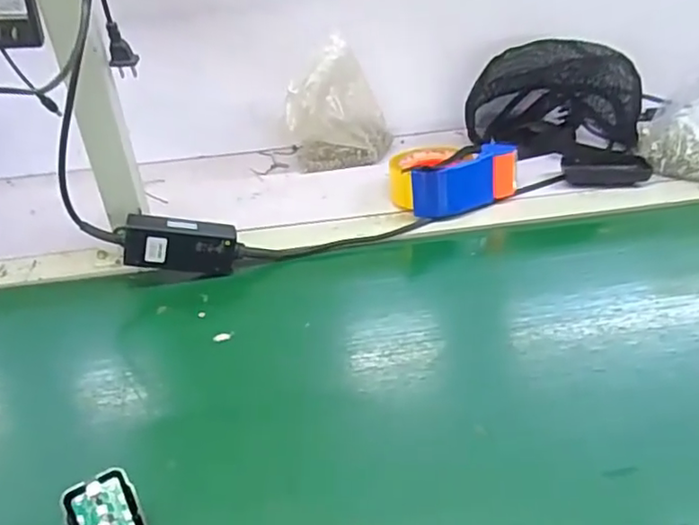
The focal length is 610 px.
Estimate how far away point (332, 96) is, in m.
0.806
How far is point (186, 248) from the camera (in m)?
0.647
